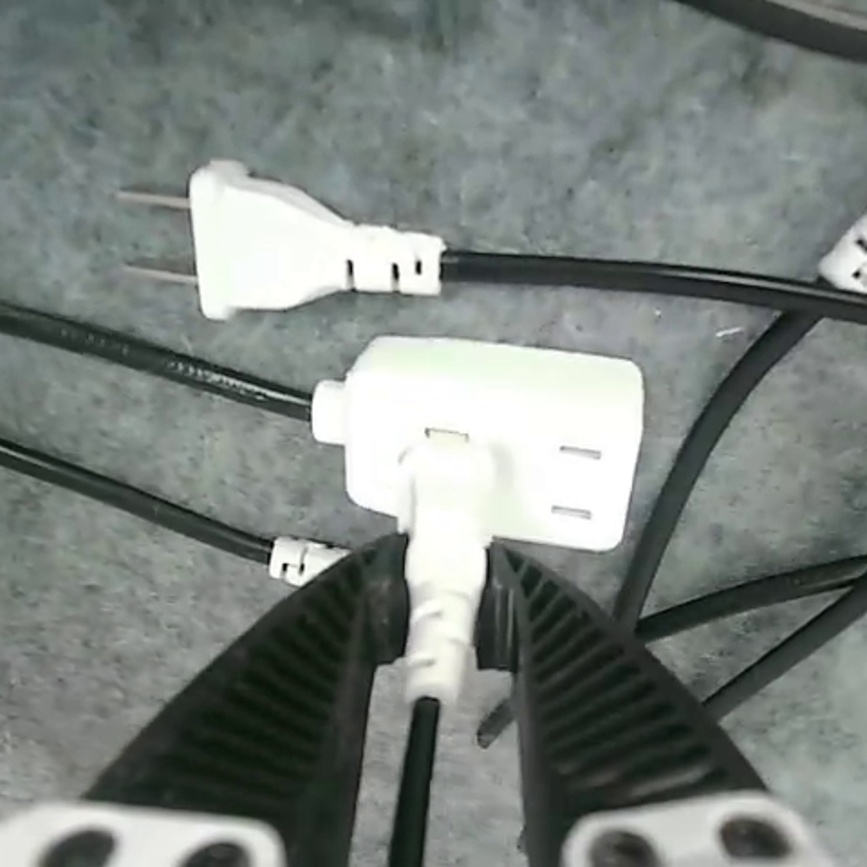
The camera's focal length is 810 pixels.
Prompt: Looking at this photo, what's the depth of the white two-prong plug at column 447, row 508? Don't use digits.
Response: Five inches.

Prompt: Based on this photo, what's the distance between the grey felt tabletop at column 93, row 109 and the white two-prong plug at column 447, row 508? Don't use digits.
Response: Three inches.

